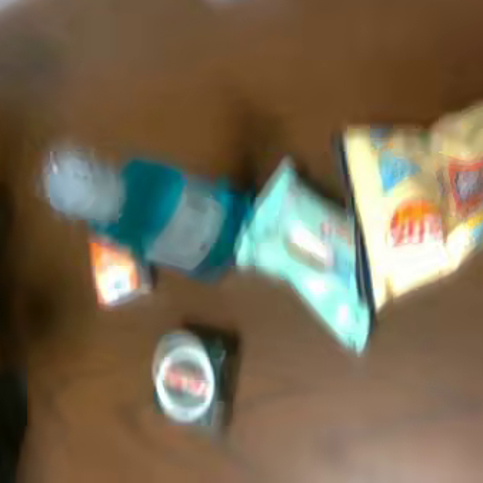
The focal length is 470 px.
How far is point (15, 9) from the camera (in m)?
0.680
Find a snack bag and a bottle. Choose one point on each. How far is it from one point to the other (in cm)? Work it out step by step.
Snack bag: at (120, 275), depth: about 41.5 cm
Bottle: at (167, 213), depth: about 31.0 cm
Offset across the image: about 8.1 cm
Depth offset = 41.5 - 31.0 = 10.5 cm
Straight-line distance = sqrt(offset across the image^2 + depth offset^2) = sqrt(8.1^2 + 10.5^2) = 13.3 cm
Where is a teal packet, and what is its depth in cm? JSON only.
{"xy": [295, 242], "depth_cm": 33.5}
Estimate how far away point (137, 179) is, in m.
0.291
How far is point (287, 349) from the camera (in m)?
0.351
